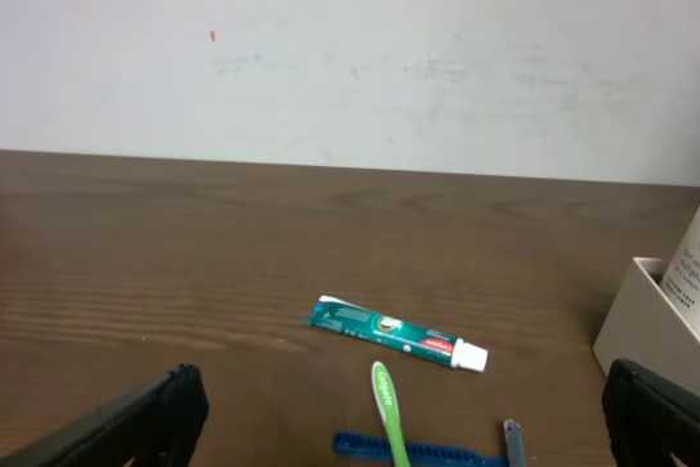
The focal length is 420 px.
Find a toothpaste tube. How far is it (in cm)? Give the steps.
Pixel: (337, 317)
Edges: (314, 308), (485, 361)
Apparent size = √((485 - 314)² + (361 - 308)²) = 179 px
Actual size ≈ 14.0 cm
Distance = focal length · actual size / apparent size = 420 · 14.0 / 179 = 32.8 cm
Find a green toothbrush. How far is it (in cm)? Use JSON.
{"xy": [381, 380], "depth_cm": 27.8}
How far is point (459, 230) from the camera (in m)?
0.49
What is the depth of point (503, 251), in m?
0.46
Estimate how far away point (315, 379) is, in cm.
29.5
